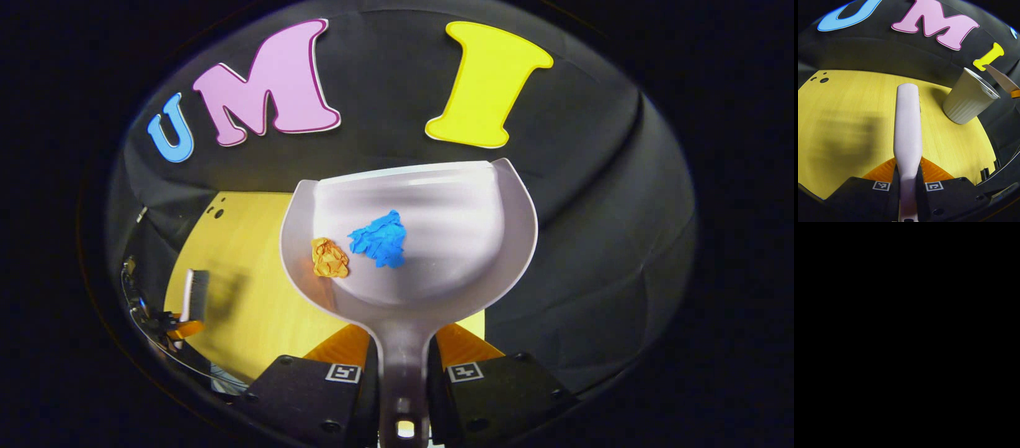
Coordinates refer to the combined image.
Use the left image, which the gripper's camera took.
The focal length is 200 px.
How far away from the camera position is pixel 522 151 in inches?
11.75

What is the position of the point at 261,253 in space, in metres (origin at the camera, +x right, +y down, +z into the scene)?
(-0.396, 0.081, 0.476)

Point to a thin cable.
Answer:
(161, 348)

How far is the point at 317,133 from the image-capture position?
326mm

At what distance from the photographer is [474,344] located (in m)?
0.081

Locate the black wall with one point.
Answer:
(589, 206)

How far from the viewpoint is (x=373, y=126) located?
0.307 metres

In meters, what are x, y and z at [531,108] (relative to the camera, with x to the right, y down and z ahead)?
(0.213, -0.218, 0.205)

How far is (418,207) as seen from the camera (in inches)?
6.37

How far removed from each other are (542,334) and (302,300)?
32.71 inches

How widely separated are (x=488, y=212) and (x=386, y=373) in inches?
5.69

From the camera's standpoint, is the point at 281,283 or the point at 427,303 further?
the point at 281,283

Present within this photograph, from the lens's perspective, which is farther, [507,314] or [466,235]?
[507,314]

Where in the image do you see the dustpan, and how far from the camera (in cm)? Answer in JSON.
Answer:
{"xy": [435, 248], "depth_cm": 15.0}

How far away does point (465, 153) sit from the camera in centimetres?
33.9

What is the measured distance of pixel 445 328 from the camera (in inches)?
4.00

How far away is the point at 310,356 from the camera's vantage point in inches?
2.74

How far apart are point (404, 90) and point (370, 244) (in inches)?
10.31

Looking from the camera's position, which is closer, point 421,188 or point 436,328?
point 436,328

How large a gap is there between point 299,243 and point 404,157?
294 mm
